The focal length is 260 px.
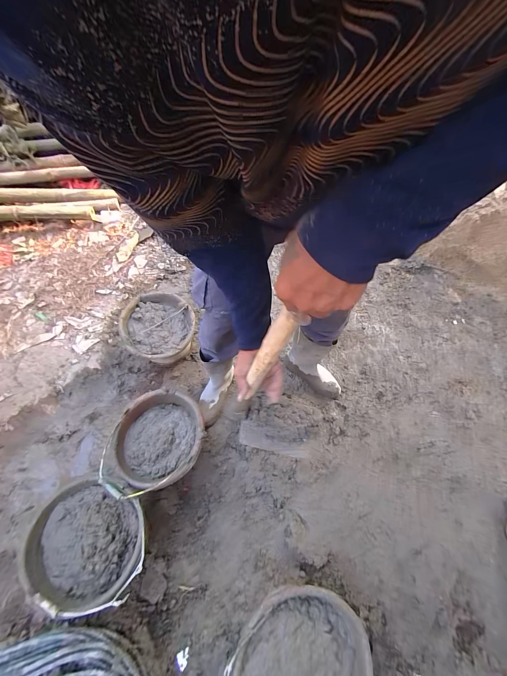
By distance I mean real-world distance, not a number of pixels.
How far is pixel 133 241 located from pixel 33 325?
63.8cm

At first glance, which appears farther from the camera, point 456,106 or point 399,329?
point 399,329

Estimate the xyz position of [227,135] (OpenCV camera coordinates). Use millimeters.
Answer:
(-20, -155, 200)

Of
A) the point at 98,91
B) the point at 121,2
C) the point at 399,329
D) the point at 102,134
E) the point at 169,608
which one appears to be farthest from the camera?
the point at 399,329

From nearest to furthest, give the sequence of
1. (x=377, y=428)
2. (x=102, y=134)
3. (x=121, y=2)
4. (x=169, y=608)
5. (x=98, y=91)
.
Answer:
(x=121, y=2) < (x=98, y=91) < (x=102, y=134) < (x=169, y=608) < (x=377, y=428)

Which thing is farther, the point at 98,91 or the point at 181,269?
the point at 181,269

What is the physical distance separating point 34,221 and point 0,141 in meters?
0.42

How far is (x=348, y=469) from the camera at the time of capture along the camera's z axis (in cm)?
92.0

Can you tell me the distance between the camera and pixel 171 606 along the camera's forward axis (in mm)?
737

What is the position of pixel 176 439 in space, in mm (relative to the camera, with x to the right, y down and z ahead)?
(-249, 329, 847)

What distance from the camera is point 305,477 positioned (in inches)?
35.56

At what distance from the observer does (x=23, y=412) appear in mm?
1002

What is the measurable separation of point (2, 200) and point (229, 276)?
1957 millimetres

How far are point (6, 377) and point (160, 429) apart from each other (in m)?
0.74

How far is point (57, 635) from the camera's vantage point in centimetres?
66.8

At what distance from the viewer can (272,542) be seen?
81.4 centimetres

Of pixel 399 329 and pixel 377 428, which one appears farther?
pixel 399 329

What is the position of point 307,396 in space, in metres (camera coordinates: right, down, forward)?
(0.225, 0.240, 1.079)

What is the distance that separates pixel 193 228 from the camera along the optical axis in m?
0.32

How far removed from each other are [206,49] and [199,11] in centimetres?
1.5

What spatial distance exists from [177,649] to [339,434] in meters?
0.76

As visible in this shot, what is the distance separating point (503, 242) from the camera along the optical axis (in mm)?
1326

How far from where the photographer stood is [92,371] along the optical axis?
42.44 inches
